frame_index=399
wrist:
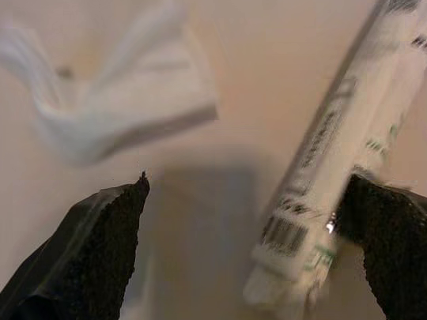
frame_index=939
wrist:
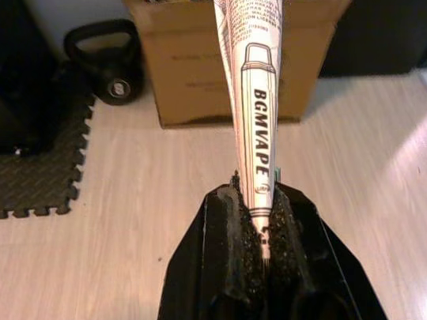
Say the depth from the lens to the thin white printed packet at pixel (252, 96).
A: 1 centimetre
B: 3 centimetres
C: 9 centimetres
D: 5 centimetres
C
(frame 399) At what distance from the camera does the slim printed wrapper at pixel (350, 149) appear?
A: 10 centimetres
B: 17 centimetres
A
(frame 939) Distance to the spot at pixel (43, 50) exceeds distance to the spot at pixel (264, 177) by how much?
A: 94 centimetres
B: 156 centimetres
A
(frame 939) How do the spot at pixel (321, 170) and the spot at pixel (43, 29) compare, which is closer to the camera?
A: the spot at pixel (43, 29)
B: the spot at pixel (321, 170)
B
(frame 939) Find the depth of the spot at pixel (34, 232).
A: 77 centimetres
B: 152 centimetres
A
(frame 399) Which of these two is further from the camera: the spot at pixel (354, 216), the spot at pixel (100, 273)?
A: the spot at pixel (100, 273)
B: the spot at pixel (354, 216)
B
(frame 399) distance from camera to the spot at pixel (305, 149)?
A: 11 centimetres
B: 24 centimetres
A
